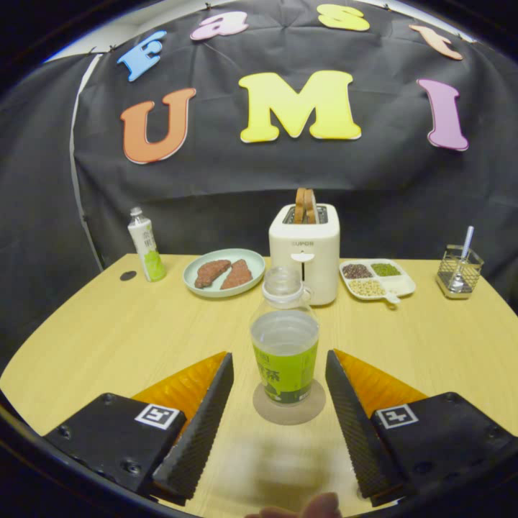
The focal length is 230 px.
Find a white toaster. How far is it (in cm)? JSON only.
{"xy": [303, 243], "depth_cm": 34.4}
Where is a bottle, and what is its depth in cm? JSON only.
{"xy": [284, 324], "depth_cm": 17.8}
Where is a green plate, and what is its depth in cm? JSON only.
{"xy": [233, 254], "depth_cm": 59.1}
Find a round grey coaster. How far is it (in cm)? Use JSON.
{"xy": [280, 414], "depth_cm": 21.9}
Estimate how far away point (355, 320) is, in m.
0.373
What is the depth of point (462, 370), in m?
0.232
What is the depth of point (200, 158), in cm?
59.0
